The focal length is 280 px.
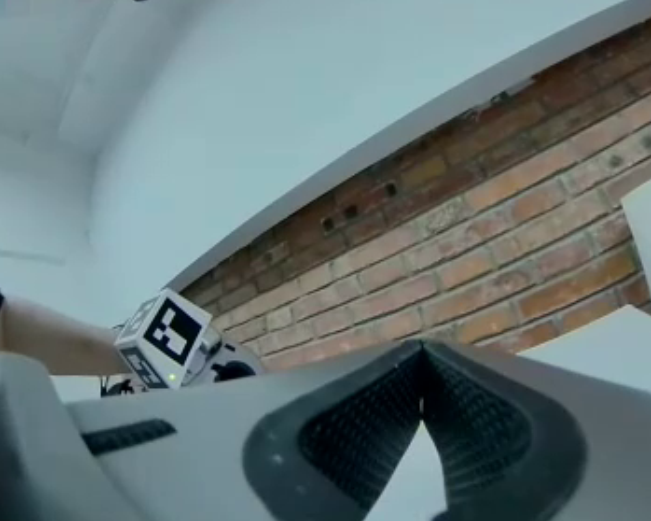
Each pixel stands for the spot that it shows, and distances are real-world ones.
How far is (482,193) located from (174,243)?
99.5cm

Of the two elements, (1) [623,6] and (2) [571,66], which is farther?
(2) [571,66]

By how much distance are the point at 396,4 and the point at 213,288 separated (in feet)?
3.51

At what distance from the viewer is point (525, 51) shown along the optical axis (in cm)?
30.4

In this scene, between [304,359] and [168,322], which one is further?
[304,359]

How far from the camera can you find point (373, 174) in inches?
25.58

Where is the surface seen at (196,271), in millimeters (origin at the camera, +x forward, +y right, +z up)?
(1011, -445, -47)

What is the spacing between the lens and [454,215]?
0.53 metres

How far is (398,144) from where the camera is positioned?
0.54 metres

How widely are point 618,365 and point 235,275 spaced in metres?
1.00

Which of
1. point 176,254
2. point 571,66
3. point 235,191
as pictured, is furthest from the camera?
point 176,254

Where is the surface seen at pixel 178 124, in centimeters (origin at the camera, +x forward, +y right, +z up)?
(111.0, -64.9, 53.0)

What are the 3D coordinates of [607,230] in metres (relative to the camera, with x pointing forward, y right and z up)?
(0.332, 0.482, 0.031)

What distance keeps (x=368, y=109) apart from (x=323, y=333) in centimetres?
54.7

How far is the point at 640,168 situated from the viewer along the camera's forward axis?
0.28 metres

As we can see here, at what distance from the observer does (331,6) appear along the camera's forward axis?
0.59 meters

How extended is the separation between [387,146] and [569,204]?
0.38 meters

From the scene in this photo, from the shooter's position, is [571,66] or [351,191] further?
[351,191]

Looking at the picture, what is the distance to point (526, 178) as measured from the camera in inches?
16.72

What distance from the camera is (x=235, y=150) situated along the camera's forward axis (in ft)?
2.57

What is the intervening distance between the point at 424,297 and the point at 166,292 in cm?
45.8

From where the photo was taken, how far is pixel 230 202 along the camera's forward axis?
2.562 ft

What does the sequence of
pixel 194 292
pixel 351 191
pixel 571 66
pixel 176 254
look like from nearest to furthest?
1. pixel 571 66
2. pixel 351 191
3. pixel 176 254
4. pixel 194 292
